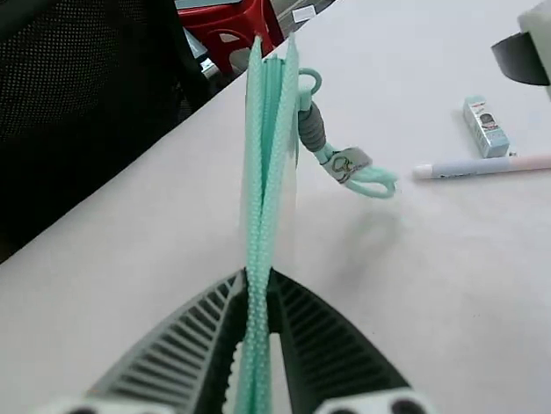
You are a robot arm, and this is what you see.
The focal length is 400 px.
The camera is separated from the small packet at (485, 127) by 13.5 in.
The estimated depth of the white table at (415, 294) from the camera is 11.6 in.
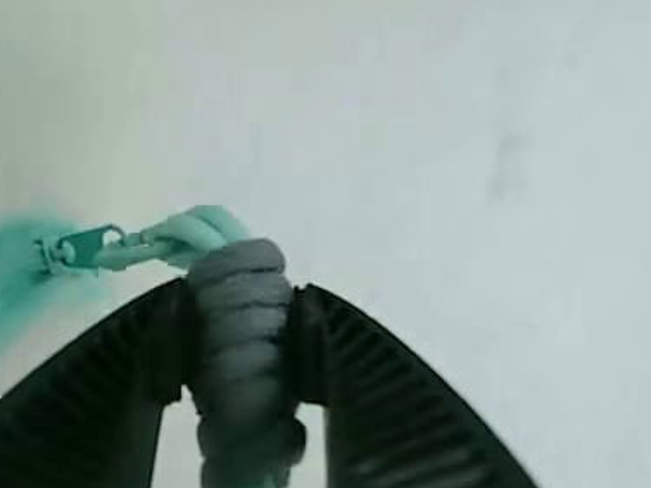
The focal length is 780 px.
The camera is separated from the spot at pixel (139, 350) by 4.5 in.
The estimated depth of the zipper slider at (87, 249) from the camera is 9.4 in.
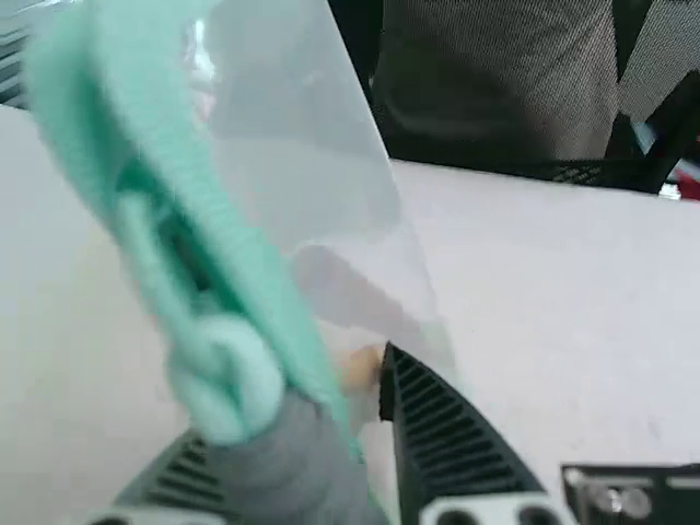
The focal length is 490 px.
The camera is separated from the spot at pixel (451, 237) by 15.0 in.
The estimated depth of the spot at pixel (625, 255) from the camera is 14.7 in.
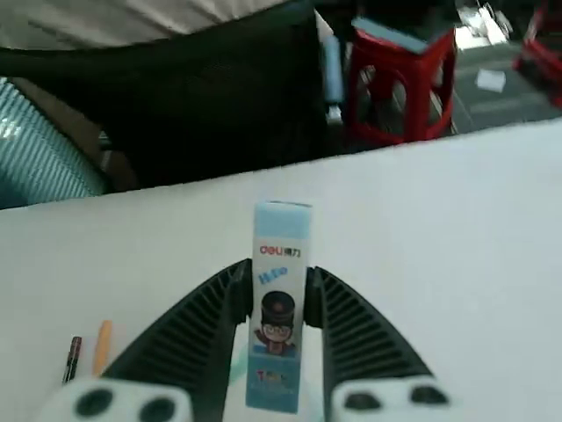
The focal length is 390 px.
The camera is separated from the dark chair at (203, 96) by 22.8 in.
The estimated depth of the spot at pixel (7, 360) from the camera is 17.1 in.
